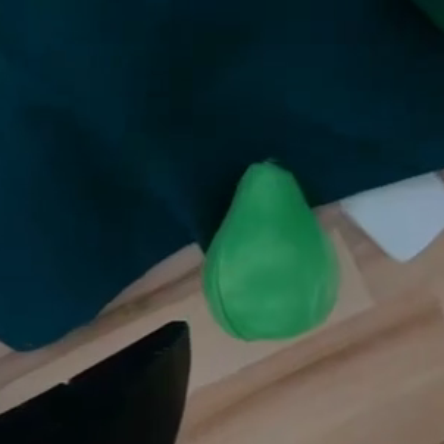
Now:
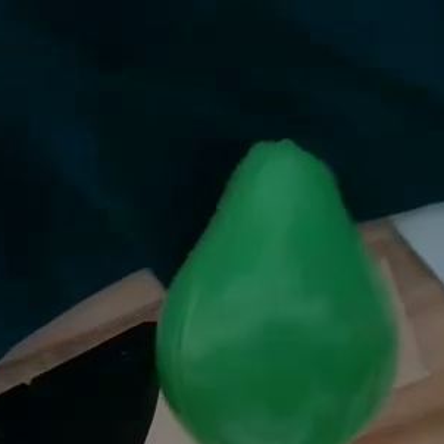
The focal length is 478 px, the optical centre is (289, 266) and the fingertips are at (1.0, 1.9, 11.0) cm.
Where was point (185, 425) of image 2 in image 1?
[229, 332]
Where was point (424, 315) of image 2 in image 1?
[367, 264]
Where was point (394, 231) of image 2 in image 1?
[341, 210]
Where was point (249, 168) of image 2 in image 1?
[252, 181]
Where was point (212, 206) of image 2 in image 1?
[231, 202]
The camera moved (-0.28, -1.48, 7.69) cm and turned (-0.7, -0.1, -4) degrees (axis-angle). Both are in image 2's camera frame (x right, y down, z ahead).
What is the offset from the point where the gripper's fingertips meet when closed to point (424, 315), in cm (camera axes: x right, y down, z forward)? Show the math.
Same point in image 1: (367, 264)
Lens distortion: small
Without the rotation = (367, 264) rotated by (0.7, 0.1, 4) degrees = (368, 264)
Shift in x = 368 - 424 = -56 px
Pixels from centre = 368 - 289 = 79 px
Depth = (focal length * move right - pixels from centre * move ahead) / shift = (478 * (-0.28) - 79 * 7.69) / (-56) = (-133.84 - 607.51) / (-56) = -741.35 / (-56) = 13.2 cm
Right of the camera = (x - centre x) * depth / focal length = (424 - 289) * 13.2 / 478 = 3.7 cm
Down from the camera = (y - centre y) * depth / focal length = (315 - 266) * 13.2 / 478 = 1.4 cm
Offset = (right, down, depth) - fingertips = (3.7, 1.4, 13.2) - (1.0, 1.9, 11.0) = (2.7, -0.5, 2.2) cm
Between the fingers? no
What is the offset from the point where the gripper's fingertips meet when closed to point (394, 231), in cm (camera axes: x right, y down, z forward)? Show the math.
Same point in image 1: (341, 210)
Lens distortion: small
Without the rotation = (341, 210) rotated by (0.7, 0.1, 4) degrees = (346, 208)
Shift in x = 346 - 394 = -48 px
Pixels from centre = 346 - 289 = 57 px
Depth = (focal length * move right - pixels from centre * move ahead) / shift = (478 * (-0.28) - 57 * 7.69) / (-48) = (-133.84 - 438.33) / (-48) = -572.17 / (-48) = 11.9 cm
Right of the camera = (x - centre x) * depth / focal length = (394 - 289) * 11.9 / 478 = 2.6 cm
Down from the camera = (y - centre y) * depth / focal length = (231 - 266) * 11.9 / 478 = -0.9 cm
Offset = (right, down, depth) - fingertips = (2.6, -0.9, 11.9) - (1.0, 1.9, 11.0) = (1.6, -2.8, 0.9) cm
Between the fingers? no
